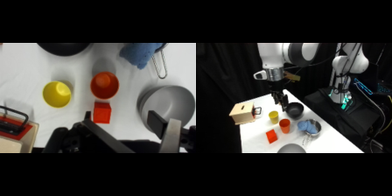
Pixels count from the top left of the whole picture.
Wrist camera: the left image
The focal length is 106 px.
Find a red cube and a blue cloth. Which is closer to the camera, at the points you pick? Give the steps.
Red cube: at (102, 112), depth ≈ 35.2 cm
Blue cloth: at (139, 54), depth ≈ 25.6 cm
Compare the depths: 25.6 < 35.2
Answer: blue cloth
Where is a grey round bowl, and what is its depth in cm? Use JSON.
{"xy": [168, 102], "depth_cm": 39.7}
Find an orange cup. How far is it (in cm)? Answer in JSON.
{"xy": [104, 85], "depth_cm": 36.8}
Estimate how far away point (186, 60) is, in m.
0.357
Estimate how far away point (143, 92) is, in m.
0.386
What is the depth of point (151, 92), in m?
0.337
